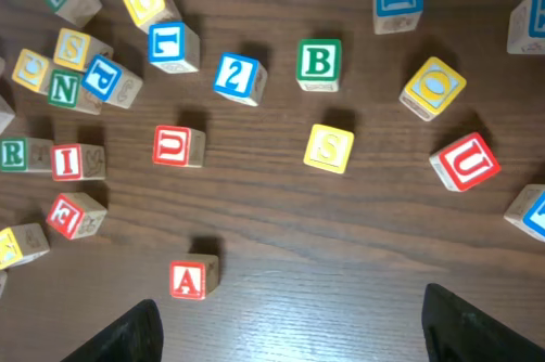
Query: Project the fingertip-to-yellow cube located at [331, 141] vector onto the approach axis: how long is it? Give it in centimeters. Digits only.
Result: 17
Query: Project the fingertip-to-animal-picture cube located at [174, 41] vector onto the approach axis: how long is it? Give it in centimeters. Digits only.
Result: 22
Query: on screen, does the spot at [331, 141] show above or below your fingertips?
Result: above
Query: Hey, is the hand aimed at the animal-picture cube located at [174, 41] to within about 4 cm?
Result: no
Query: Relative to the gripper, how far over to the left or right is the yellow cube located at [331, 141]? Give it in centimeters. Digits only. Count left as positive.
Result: -3
